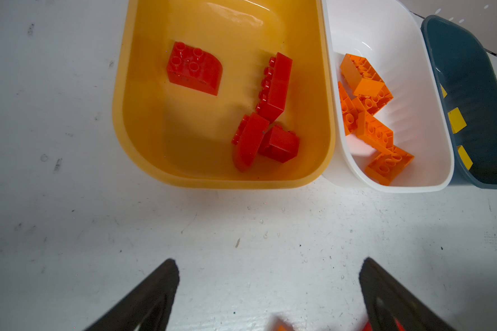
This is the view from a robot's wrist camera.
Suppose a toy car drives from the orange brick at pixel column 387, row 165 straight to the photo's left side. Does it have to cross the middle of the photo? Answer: yes
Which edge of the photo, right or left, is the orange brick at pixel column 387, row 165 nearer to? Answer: right
